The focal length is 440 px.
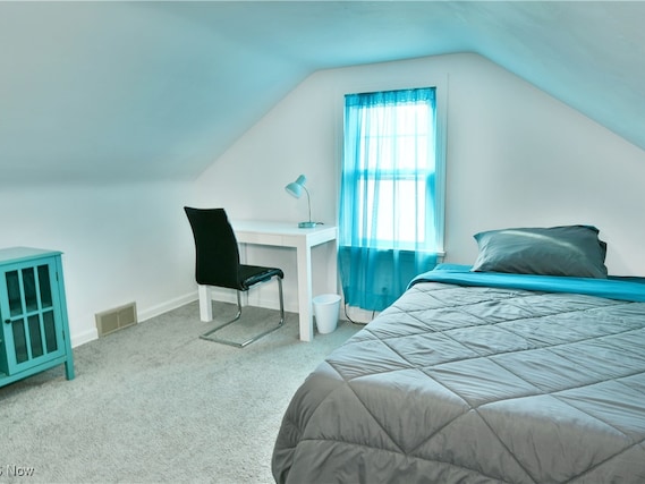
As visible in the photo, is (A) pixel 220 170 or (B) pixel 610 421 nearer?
(B) pixel 610 421

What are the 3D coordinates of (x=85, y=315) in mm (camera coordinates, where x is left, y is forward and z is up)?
(1738, 3289, -541)

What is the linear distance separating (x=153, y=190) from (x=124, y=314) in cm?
105

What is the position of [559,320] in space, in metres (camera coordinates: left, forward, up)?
(-0.98, 1.80, -0.32)

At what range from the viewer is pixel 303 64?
3221 mm

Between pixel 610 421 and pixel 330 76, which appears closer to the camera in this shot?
pixel 610 421

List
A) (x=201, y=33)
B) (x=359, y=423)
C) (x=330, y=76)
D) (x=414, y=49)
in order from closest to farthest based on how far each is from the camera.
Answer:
(x=359, y=423) → (x=201, y=33) → (x=414, y=49) → (x=330, y=76)

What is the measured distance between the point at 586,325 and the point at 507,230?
1.10 metres

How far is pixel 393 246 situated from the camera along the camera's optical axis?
3302 millimetres

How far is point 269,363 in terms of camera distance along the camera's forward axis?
2888 millimetres

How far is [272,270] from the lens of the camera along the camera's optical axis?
11.1ft

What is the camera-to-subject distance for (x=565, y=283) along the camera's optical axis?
2235 millimetres

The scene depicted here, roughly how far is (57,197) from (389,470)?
9.54 feet

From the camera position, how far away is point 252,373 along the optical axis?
2.75 m

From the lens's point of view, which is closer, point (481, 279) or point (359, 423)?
point (359, 423)

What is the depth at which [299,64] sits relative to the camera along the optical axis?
320 cm

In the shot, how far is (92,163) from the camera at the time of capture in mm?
3006

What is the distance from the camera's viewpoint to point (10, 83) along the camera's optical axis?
81.1 inches

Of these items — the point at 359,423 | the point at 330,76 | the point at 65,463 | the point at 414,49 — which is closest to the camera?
the point at 359,423

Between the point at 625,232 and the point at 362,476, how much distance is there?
7.84ft

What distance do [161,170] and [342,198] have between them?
151 centimetres

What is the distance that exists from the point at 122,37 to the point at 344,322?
2468 mm

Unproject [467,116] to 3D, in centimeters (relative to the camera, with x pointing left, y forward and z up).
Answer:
(-101, 304, 87)
